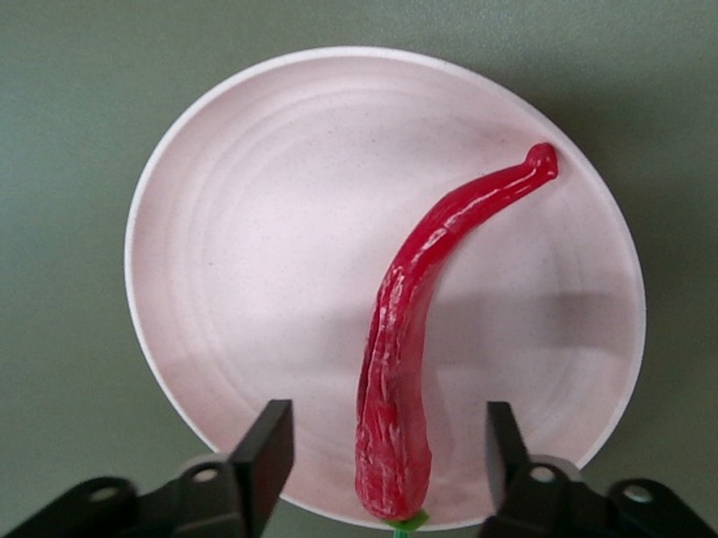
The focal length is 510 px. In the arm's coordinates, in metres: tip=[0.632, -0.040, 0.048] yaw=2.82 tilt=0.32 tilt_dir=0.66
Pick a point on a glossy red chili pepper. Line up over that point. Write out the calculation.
Glossy red chili pepper: pixel (416, 321)
Going straight down, the gripper lands at: (406, 372)
Error right in the picture ~ 0.003 m
Error up in the picture ~ 0.019 m
Picture right, in the arm's axes = (cos(yaw), sin(yaw)) = (cos(2.82), sin(2.82)) = (-0.949, 0.316)
Picture up, in the arm's axes = (-sin(yaw), cos(yaw)) = (-0.316, -0.949)
Move = error right * picture right + error up * picture up = 0.003 * (-0.949, 0.316) + 0.019 * (-0.316, -0.949) = (-0.009, -0.017) m
Target = tip + move = (0.632, -0.040) + (-0.009, -0.017) = (0.623, -0.057) m
Length of the move = sqrt((-0.009)**2 + (-0.017)**2) = 0.019 m
Already lined up (within 0.02 m)? 0.019 < 0.02, so yes
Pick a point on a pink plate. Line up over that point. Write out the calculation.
Pink plate: pixel (236, 243)
Going straight down, the gripper lands at: (406, 372)
Error right in the picture ~ -0.071 m
Error up in the picture ~ 0.044 m
Picture right, in the arm's axes = (cos(yaw), sin(yaw)) = (cos(2.82), sin(2.82)) = (-0.949, 0.316)
Picture up, in the arm's axes = (-sin(yaw), cos(yaw)) = (-0.316, -0.949)
Move = error right * picture right + error up * picture up = -0.071 * (-0.949, 0.316) + 0.044 * (-0.316, -0.949) = (0.053, -0.064) m
Target = tip + move = (0.632, -0.040) + (0.053, -0.064) = (0.685, -0.104) m
Length of the move = sqrt(0.053**2 + (-0.064)**2) = 0.083 m
Already lined up (within 0.02 m)? 0.083 >= 0.02, so no
